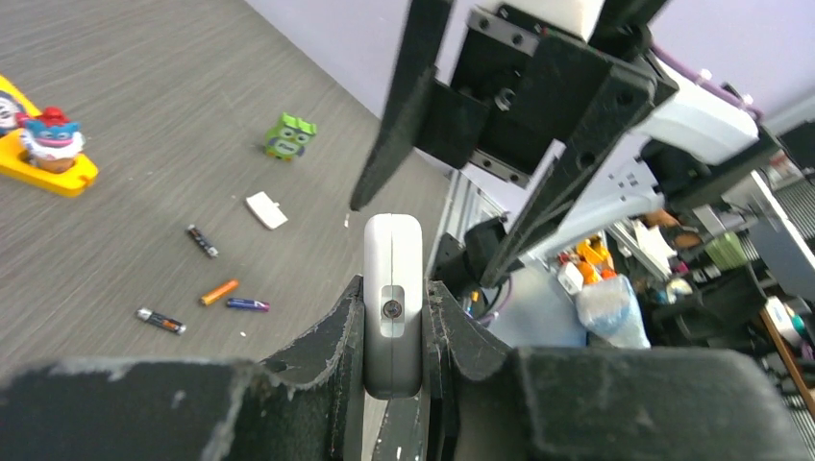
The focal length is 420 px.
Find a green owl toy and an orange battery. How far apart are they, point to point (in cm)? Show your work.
Green owl toy: at (292, 133), depth ~ 55.3 cm
Orange battery: at (230, 285), depth ~ 44.1 cm
Offset in the image plane ~ 19.2 cm
Depth offset = 55.3 - 44.1 = 11.2 cm
Total distance = sqrt(offset in the image plane**2 + depth offset**2) = sqrt(19.2**2 + 11.2**2) = 22.2 cm
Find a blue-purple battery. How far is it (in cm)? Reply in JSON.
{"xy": [247, 304], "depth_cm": 44.5}
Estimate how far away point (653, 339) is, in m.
2.47
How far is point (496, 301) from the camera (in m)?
0.75
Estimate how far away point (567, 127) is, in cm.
22.8
